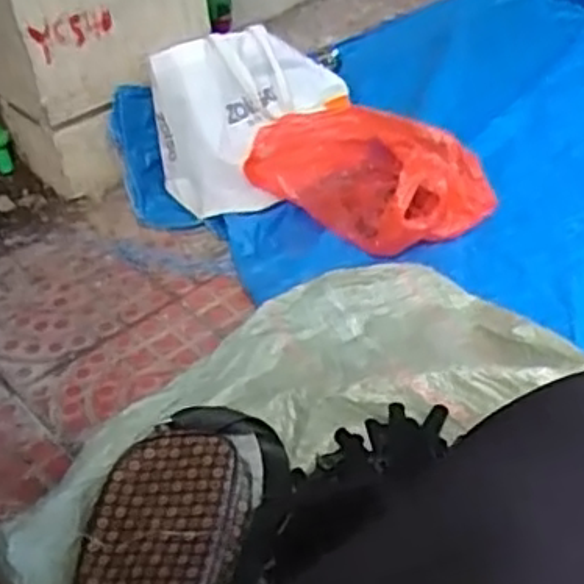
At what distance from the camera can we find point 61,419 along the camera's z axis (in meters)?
1.040

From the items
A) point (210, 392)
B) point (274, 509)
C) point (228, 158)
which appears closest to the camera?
point (274, 509)

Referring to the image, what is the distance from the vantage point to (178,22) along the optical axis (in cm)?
132.0

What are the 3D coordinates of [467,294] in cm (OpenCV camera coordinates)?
(22.6, 0.4, 112.8)

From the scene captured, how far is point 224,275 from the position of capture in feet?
3.963

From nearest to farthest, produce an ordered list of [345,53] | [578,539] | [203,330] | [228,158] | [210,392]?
[578,539]
[210,392]
[203,330]
[228,158]
[345,53]

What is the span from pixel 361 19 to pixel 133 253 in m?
0.767

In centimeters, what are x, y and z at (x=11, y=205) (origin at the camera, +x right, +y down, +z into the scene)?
(-41.9, -12.9, 132.7)

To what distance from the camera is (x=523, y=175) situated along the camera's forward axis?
1.324 meters

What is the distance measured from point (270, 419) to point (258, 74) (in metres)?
0.602

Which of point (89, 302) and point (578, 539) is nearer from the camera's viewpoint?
point (578, 539)

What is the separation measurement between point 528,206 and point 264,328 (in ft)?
1.511

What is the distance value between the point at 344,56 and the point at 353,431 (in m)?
0.828

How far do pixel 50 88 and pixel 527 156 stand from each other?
70.1 centimetres

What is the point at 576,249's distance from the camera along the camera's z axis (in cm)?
122.0

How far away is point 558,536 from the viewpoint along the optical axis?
0.376 m

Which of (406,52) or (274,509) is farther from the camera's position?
(406,52)

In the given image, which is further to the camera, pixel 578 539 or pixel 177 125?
pixel 177 125

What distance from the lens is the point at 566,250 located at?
1217 millimetres

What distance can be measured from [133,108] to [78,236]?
0.662 ft

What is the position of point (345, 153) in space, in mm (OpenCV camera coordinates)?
(78, -198, 1280)

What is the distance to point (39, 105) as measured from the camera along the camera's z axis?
123.1cm

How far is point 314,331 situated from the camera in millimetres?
1105
